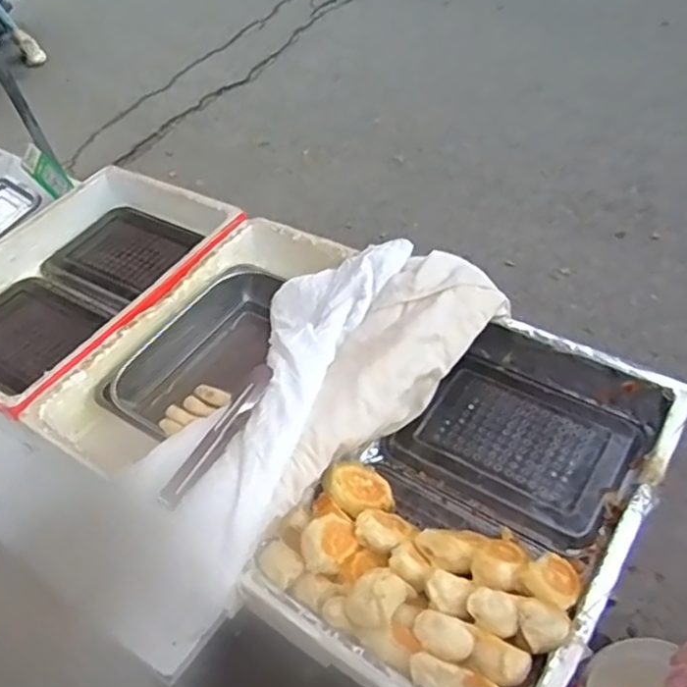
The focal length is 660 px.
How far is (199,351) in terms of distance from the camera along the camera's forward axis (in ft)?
3.927

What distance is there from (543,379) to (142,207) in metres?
0.959

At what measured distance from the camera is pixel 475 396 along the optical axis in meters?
1.070

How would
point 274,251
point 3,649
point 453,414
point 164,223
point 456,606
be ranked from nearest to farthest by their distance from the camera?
point 456,606, point 453,414, point 274,251, point 164,223, point 3,649

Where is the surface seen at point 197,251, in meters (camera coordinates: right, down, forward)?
(-0.276, -0.172, 1.238)

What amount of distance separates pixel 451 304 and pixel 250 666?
1007 millimetres

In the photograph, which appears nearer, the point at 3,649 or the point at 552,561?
the point at 552,561

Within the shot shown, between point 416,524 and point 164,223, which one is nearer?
point 416,524

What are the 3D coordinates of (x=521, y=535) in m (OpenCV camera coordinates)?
(0.246, 0.266, 0.905)

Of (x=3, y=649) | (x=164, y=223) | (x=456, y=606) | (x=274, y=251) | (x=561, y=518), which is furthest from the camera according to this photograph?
(x=3, y=649)

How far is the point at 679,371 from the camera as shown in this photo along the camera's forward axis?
2.010 meters

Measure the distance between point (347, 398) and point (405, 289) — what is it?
24.1 centimetres

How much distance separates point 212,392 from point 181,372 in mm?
175

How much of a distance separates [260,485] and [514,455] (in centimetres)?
39.7

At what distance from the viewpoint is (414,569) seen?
799 millimetres

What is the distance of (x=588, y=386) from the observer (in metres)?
1.046

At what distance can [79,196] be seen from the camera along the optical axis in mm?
1448

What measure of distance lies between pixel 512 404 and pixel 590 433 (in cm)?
12.1

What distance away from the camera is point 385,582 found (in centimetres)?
75.3

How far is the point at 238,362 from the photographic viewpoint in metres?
1.162

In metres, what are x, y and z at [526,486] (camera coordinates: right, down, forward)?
(0.264, 0.208, 0.951)

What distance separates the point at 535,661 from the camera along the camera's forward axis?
0.748 meters

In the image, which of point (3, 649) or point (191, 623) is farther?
point (3, 649)
